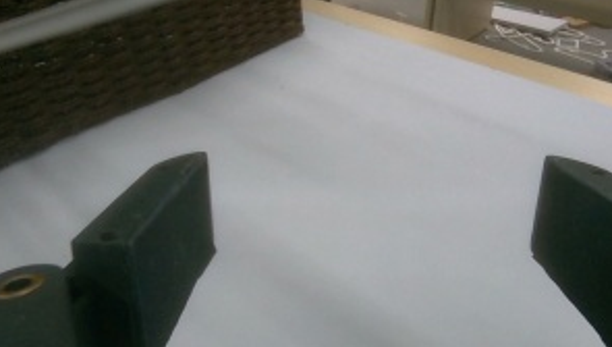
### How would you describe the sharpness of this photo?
The image is soft and somewhat grainy, with little fine detail.

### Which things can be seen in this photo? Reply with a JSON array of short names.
["gripper fingers", "woven container", "white surface", "light wooden edge", "thin white tangled items in the background"]

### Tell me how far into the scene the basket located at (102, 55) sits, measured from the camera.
37.1 centimeters

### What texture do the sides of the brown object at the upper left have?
They have a woven, wicker-like texture.

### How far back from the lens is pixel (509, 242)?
27.8 centimeters

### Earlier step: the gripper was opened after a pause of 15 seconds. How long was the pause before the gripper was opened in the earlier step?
15 seconds

